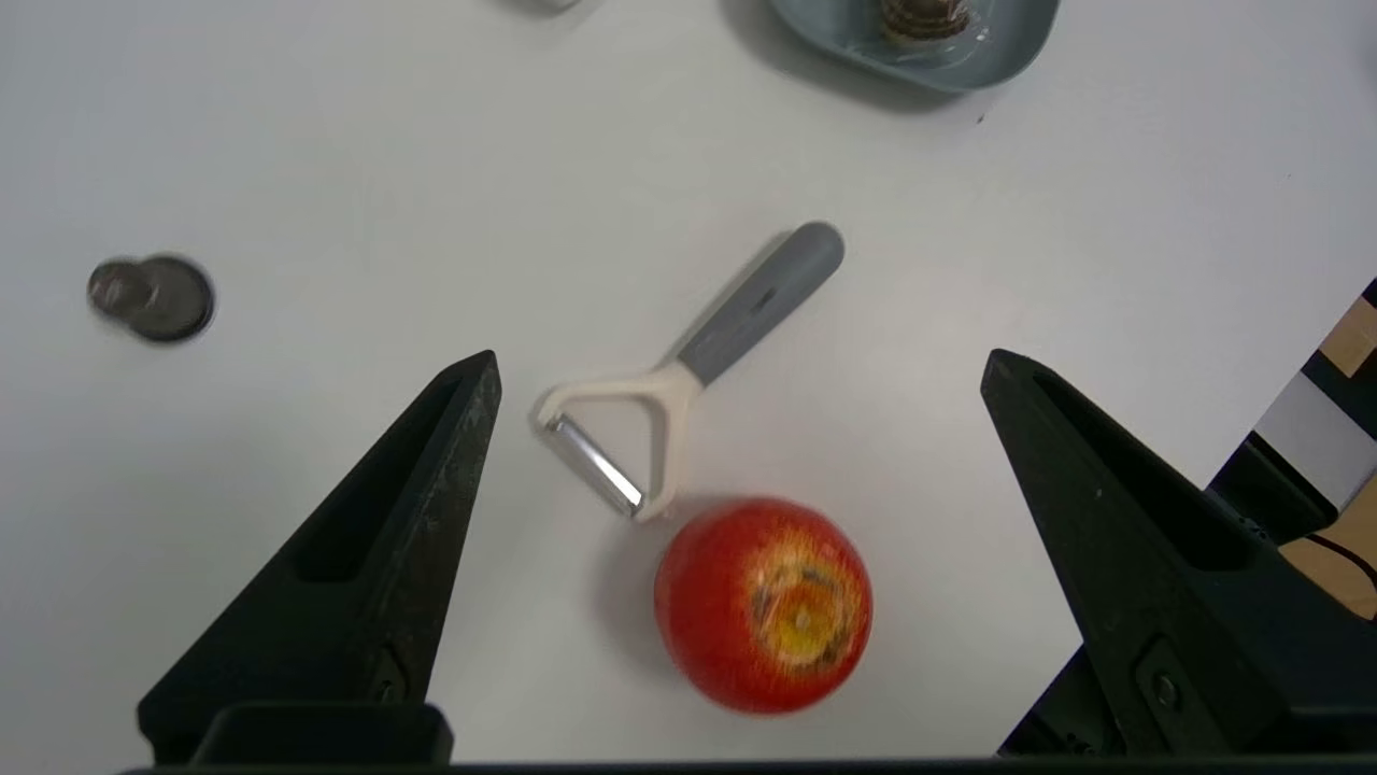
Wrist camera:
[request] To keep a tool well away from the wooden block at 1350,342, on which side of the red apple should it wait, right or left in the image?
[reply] Left.
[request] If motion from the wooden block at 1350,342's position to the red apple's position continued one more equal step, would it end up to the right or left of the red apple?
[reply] Left.
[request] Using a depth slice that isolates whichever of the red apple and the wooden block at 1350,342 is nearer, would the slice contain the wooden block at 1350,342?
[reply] No.
